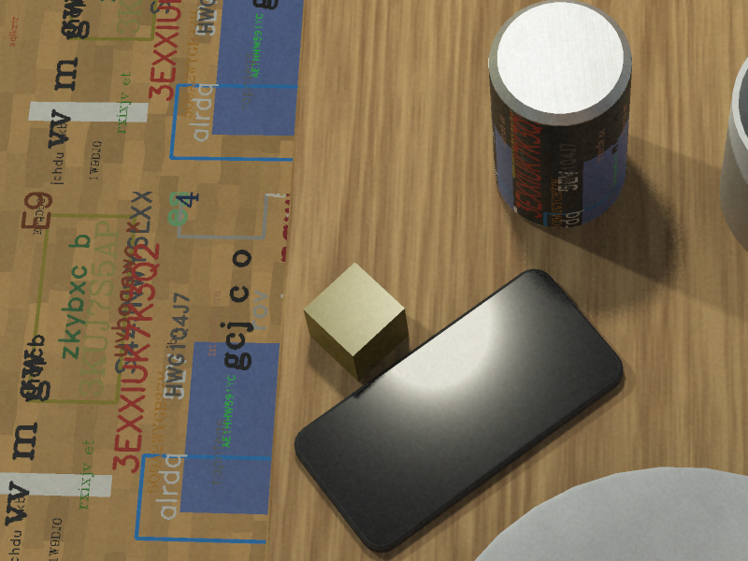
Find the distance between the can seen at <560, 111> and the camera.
Looks like 43.0 inches.
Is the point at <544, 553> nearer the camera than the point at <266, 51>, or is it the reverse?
It's the point at <544, 553>.
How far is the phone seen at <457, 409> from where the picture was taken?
45.7 inches, roughly.
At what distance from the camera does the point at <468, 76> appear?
48.8 inches.
